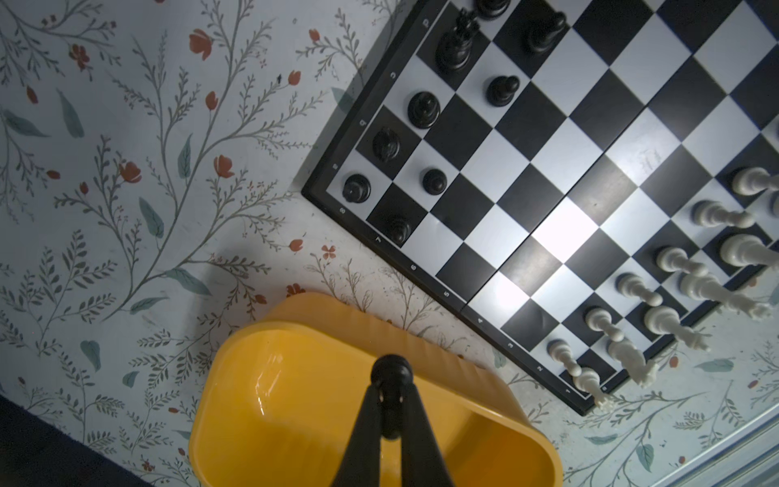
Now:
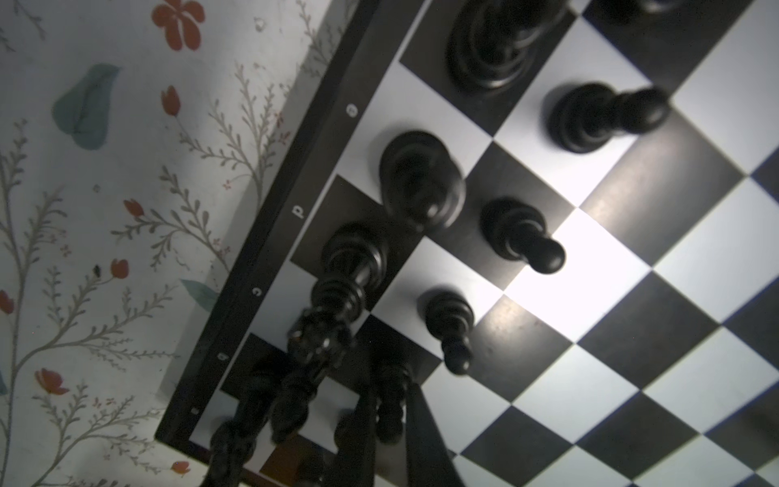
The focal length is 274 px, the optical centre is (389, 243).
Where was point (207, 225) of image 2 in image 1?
[356, 49]
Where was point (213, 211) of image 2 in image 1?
[362, 39]
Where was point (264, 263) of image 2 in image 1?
[401, 56]
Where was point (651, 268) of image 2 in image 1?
[609, 67]
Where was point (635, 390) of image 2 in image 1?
[601, 153]
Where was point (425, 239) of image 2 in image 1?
[491, 44]
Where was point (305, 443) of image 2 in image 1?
[400, 195]
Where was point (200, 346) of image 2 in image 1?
[350, 115]
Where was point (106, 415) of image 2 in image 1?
[254, 197]
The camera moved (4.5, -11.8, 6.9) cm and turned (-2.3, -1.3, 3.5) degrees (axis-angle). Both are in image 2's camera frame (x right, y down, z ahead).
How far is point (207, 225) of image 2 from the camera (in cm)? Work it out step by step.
Same point in image 1: (356, 49)
Lens distortion: small, but non-square pixels can throw off triangulation
Depth by eye ≈ 10.6 cm
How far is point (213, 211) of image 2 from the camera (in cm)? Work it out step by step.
Same point in image 1: (362, 39)
Lens distortion: small, but non-square pixels can throw off triangulation
Depth by eye ≈ 10.4 cm
